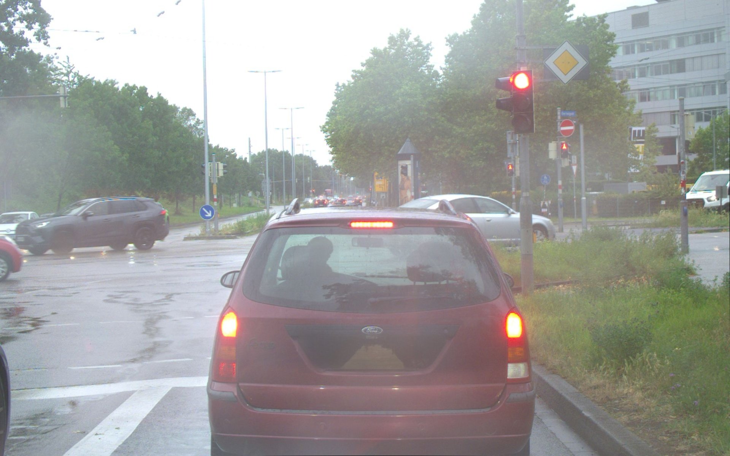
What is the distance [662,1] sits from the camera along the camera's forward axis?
7123mm

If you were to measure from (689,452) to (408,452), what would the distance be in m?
2.00

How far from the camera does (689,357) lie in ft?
30.9

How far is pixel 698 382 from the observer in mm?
8905

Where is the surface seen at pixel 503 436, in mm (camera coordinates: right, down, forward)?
(655, 980, 6035)

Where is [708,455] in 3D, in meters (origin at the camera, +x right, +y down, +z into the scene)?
(1.88, 1.26, 7.09)

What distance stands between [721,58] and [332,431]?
116 inches

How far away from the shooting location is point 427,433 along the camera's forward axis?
6031 millimetres

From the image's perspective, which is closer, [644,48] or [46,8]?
[644,48]

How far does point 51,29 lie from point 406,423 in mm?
62298

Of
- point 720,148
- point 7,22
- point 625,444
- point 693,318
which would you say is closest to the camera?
point 720,148

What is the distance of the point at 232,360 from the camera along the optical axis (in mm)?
6173

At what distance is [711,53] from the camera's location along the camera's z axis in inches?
275

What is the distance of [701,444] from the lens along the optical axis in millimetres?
7369

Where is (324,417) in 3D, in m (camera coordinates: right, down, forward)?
(-0.18, 0.90, 6.05)

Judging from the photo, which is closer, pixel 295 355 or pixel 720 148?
pixel 295 355

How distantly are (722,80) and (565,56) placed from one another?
9.65 meters

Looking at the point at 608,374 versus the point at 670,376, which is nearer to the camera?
the point at 670,376

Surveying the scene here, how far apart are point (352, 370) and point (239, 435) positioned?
0.60 metres

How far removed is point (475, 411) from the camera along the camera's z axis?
606cm

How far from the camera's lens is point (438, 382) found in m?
6.07

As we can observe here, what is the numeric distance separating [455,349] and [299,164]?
1.14 m

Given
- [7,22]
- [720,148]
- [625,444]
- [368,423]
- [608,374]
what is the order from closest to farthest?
[368,423] → [720,148] → [625,444] → [608,374] → [7,22]
